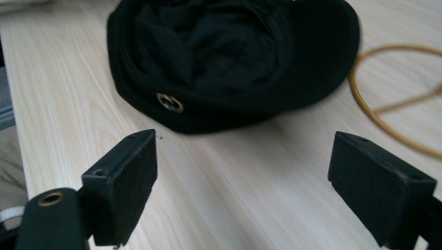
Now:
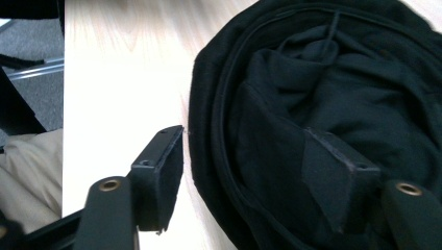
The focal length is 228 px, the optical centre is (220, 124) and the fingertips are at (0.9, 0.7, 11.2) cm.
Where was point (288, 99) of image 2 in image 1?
[181, 35]
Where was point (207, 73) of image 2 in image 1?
[116, 23]
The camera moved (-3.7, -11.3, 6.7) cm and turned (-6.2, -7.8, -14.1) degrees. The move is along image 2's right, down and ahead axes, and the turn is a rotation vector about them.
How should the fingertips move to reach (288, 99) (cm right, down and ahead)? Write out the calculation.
Same point in image 1: (181, 35)
Lens distortion: small
Without the rotation = (181, 35) rotated by (6.2, 7.8, 14.1) degrees = (238, 3)
Parallax in y = 3 - 99 = -96 px
Pixels from centre = 3 - 124 = -121 px
Depth = (focal length · move down - pixels from centre · move ahead) / parallax = (228 · (-11.3) - (-121) · 6.7) / (-96) = (-2576.4 - (-810.7)) / (-96) = -1765.7 / (-96) = 18.4 cm
Right of the camera = (x - centre x) · depth / focal length = (288 - 220) · 18.4 / 228 = 5.5 cm
Down from the camera = (y - centre y) · depth / focal length = (99 - 124) · 18.4 / 228 = -2.0 cm
From the fingertips = (right, down, depth) - fingertips = (5.5, -2.0, 18.4) - (0.9, 0.7, 11.2) = (4.6, -2.7, 7.2) cm
If I closed now, would that point be between the fingertips? no
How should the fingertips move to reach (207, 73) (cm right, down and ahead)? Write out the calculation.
Same point in image 1: (116, 23)
Lens distortion: small
Without the rotation = (116, 23) rotated by (6.2, 7.8, 14.1) degrees = (177, -22)
Parallax in y = -22 - 73 = -95 px
Pixels from centre = -22 - 124 = -146 px
Depth = (focal length · move down - pixels from centre · move ahead) / parallax = (228 · (-11.3) - (-146) · 6.7) / (-95) = (-2576.4 - (-978.2)) / (-95) = -1598.2 / (-95) = 16.8 cm
Right of the camera = (x - centre x) · depth / focal length = (207 - 220) · 16.8 / 228 = -1.0 cm
Down from the camera = (y - centre y) · depth / focal length = (73 - 124) · 16.8 / 228 = -3.8 cm
From the fingertips = (right, down, depth) - fingertips = (-1.0, -3.8, 16.8) - (0.9, 0.7, 11.2) = (-1.9, -4.5, 5.6) cm
If I closed now, would that point be between the fingertips? no
